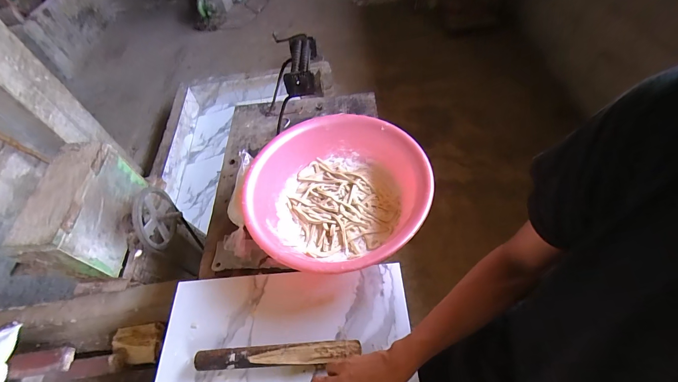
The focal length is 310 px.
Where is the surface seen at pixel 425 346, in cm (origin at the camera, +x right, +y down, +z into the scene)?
(12.6, 22.5, 44.7)

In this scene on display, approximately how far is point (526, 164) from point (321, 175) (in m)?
1.561

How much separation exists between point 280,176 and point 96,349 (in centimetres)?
88.9

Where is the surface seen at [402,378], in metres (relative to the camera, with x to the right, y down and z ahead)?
(0.092, 0.270, 0.444)

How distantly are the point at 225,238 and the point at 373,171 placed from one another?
420 mm

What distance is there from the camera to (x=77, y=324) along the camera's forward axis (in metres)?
0.928

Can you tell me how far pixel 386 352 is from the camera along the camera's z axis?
1.552ft

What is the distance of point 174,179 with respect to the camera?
6.277 ft

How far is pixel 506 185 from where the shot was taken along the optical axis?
184.8 cm

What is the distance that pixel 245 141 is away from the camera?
98.7 centimetres

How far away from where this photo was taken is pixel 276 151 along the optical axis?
809 mm

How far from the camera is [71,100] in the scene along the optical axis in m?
1.541

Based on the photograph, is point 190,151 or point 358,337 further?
point 190,151

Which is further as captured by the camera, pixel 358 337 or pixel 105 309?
pixel 105 309

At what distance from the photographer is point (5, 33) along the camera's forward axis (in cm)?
126.7

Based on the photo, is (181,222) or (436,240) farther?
(436,240)

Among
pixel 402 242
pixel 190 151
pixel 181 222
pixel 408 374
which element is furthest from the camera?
pixel 190 151

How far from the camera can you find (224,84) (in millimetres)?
2315

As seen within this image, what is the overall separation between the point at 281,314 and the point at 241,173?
0.353m

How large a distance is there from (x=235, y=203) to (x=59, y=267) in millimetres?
534

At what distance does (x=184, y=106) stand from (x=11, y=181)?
103.6 centimetres

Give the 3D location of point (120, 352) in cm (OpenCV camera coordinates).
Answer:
(-67.8, 50.3, 95.7)

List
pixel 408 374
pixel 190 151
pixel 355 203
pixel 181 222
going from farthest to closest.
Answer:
pixel 190 151
pixel 181 222
pixel 355 203
pixel 408 374
